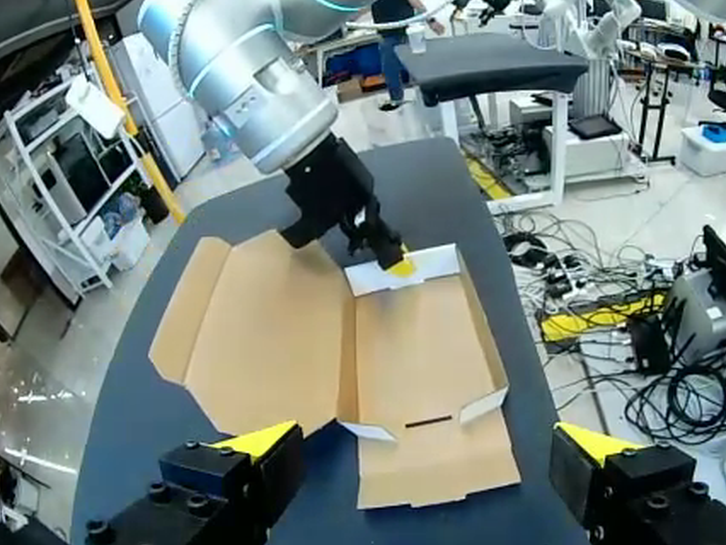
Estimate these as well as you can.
Along the viewing direction, how far away is point <496, 24>?
(A) 20.84m
(B) 3.04m
(C) 10.97m
(D) 5.78m
B
Is distance camera to point <646, 135> smaller than 0.82m?
(A) Yes
(B) No
B
i need the depth for point <144, 326>
(A) 1.17m
(B) 0.57m
(C) 0.28m
(D) 0.14m
B
Point <529, 239> — depth?
(A) 1.48m
(B) 3.19m
(C) 4.68m
(D) 2.17m
A
